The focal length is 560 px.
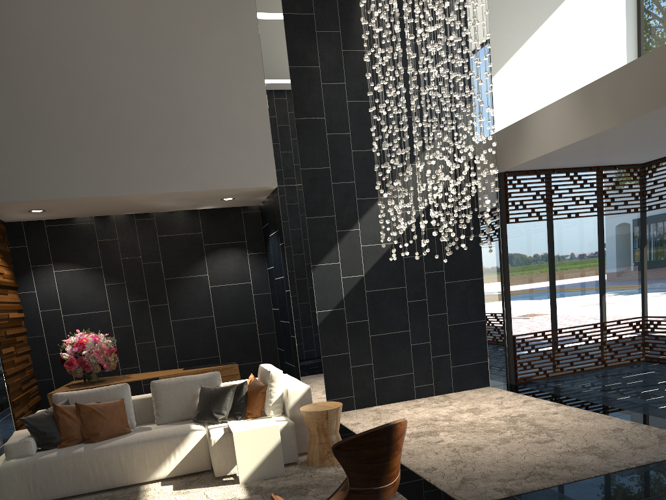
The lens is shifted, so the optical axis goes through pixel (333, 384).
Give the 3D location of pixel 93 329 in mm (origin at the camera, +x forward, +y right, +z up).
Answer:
(7370, -3149, 724)

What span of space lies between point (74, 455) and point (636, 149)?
23.1 ft

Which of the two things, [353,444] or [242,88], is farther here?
[242,88]

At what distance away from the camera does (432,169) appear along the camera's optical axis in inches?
278

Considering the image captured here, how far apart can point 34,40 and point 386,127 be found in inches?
145

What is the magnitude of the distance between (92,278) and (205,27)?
3.27 meters

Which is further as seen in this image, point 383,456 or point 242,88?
point 242,88

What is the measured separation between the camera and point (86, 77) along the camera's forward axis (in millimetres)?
5835

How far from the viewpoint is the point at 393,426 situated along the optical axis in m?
2.62

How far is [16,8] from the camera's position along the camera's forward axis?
5.58 meters

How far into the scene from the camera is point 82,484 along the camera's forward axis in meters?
4.90

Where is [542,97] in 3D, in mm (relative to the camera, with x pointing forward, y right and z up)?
(7359, 2744, 3769)

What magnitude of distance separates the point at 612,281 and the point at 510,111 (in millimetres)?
2794

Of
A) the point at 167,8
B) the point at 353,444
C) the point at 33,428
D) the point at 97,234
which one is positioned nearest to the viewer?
the point at 353,444

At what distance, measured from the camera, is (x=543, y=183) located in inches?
294

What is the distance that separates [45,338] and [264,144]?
3.71m

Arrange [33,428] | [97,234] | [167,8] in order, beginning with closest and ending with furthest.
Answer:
[33,428] < [167,8] < [97,234]

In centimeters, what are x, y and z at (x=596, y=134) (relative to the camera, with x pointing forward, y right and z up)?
(567, 267, 253)

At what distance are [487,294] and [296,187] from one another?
2885mm

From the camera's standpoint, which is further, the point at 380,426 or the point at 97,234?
the point at 97,234

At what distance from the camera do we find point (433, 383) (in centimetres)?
746

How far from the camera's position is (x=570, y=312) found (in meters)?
7.92

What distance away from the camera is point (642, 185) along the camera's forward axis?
26.0ft
